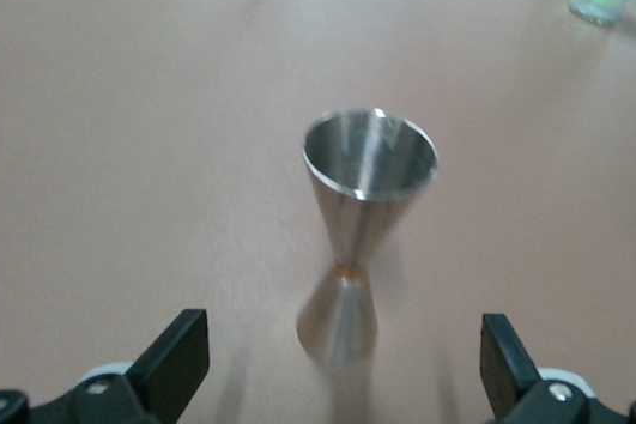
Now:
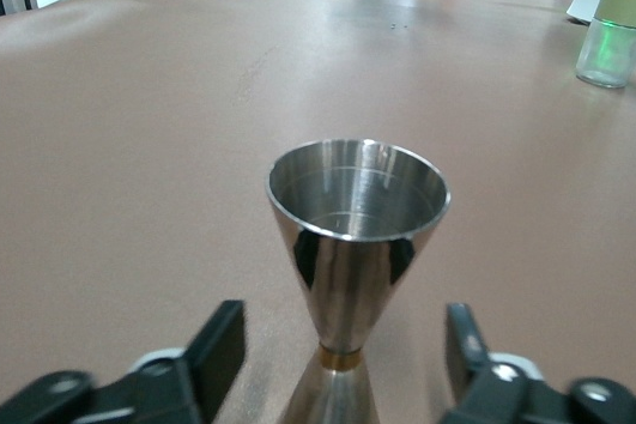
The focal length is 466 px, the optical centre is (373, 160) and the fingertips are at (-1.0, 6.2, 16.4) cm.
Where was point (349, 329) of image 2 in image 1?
[357, 252]
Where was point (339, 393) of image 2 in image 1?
[348, 295]
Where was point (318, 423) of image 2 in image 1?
[331, 316]
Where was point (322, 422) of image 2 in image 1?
[334, 317]
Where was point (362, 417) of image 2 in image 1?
[364, 313]
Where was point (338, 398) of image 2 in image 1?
[347, 299]
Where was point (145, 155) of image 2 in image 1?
[161, 88]
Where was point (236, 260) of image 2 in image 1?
[256, 189]
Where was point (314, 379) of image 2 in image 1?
[328, 285]
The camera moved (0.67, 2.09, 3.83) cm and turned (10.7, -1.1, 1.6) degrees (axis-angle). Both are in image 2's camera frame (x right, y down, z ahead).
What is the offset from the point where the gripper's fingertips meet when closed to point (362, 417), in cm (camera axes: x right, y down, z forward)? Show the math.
Match in image 1: (364, 313)
Lens distortion: small
Corrected for the turn = (364, 313) rotated by (-10.7, 1.1, -1.6) degrees = (379, 417)
Disparity in x = 379 − 362 = 17 px
Pixels from centre = 379 − 373 = 6 px
Depth = (focal length × move right − pixels from centre × move ahead) ÷ disparity = (466 × 0.67 − 6 × 3.83) ÷ 17 = (312.22 − 22.98) ÷ 17 = 289.24 ÷ 17 = 17.0 cm
Right of the camera = (x − centre x) × depth ÷ focal length = (362 − 373) × 17.0 ÷ 466 = -0.4 cm
Down from the camera = (y − centre y) × depth ÷ focal length = (417 − 160) × 17.0 ÷ 466 = 9.4 cm
Offset = (right, down, depth) − fingertips = (-0.4, 9.4, 17.0) − (-1.0, 6.2, 16.4) = (0.6, 3.2, 0.6) cm
Between the fingers? no
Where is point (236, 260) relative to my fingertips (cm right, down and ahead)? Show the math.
Match in image 1: (256, 189)
Lens distortion: small
Corrected for the turn = (256, 189) rotated by (-10.7, 1.1, -1.6) degrees = (264, 281)
Disparity in x = 264 − 236 = 28 px
Pixels from centre = 264 − 373 = -109 px
Depth = (focal length × move right − pixels from centre × move ahead) ÷ disparity = (466 × 0.67 − (-109) × 3.83) ÷ 28 = (312.22 − (-417.47)) ÷ 28 = 729.69 ÷ 28 = 26.1 cm
Right of the camera = (x − centre x) × depth ÷ focal length = (236 − 373) × 26.1 ÷ 466 = -7.7 cm
Down from the camera = (y − centre y) × depth ÷ focal length = (260 − 160) × 26.1 ÷ 466 = 5.6 cm
Offset = (right, down, depth) − fingertips = (-7.7, 5.6, 26.1) − (-1.0, 6.2, 16.4) = (-6.7, -0.6, 9.7) cm
Between the fingers? no
